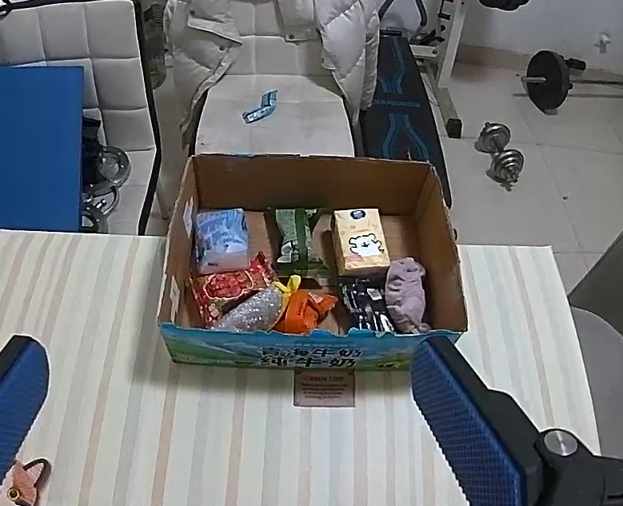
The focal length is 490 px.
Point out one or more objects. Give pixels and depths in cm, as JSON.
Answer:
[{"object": "red snack bag", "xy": [233, 287], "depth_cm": 59.7}, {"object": "blue tissue pack", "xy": [222, 239], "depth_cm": 60.6}, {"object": "yellow tissue pack", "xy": [362, 247], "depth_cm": 63.5}, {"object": "white jacket", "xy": [333, 2], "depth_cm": 122.2}, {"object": "open cardboard box", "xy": [441, 219], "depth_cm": 61.8}, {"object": "mauve cloth", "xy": [409, 295], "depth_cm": 60.5}]

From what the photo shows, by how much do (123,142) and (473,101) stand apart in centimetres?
160.1

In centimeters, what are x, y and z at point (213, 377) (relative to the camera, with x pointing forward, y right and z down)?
(57.5, -11.3, 15.2)

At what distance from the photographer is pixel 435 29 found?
204.4cm

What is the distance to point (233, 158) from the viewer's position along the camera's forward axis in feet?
2.091

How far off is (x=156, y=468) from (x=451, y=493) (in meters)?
0.342

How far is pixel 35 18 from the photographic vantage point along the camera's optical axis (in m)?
0.926

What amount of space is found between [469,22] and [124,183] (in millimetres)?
1827

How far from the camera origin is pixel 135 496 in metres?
0.479

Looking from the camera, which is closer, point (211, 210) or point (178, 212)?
point (178, 212)

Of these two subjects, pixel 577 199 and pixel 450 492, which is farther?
pixel 577 199

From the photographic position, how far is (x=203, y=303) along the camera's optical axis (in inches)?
23.17

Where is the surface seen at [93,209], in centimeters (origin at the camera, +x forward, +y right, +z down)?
(105.2, -49.6, -9.4)

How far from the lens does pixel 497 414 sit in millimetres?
90

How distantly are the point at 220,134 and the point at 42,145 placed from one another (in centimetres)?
46.4

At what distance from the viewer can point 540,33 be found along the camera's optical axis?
2136mm

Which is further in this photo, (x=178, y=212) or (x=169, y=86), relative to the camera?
(x=169, y=86)

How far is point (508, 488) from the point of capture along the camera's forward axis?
3.03 inches
